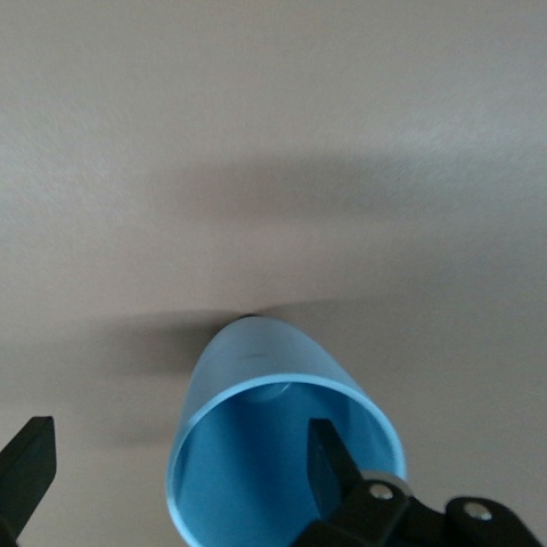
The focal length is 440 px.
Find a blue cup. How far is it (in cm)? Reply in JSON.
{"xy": [236, 483], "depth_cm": 18.0}
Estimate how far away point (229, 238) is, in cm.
22.2
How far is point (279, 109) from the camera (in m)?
0.21
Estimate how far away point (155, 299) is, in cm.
22.7
